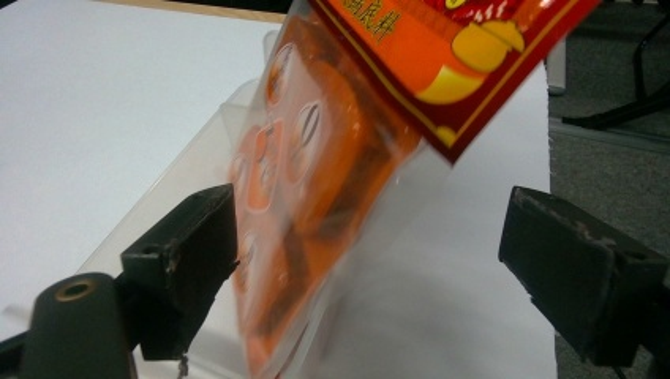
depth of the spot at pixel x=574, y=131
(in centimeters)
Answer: 119.5 cm
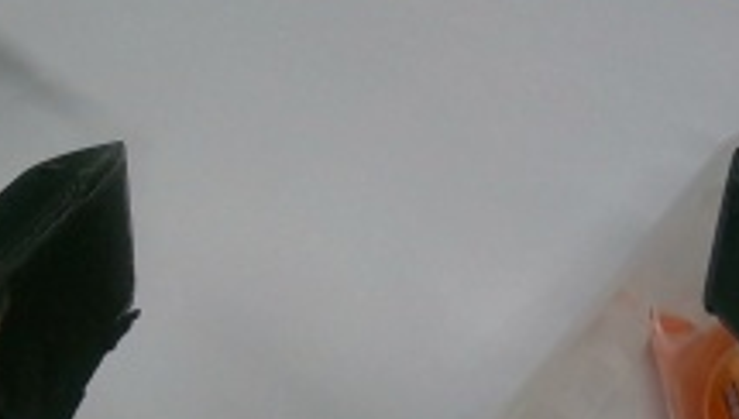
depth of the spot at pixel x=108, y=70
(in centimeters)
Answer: 38.0 cm
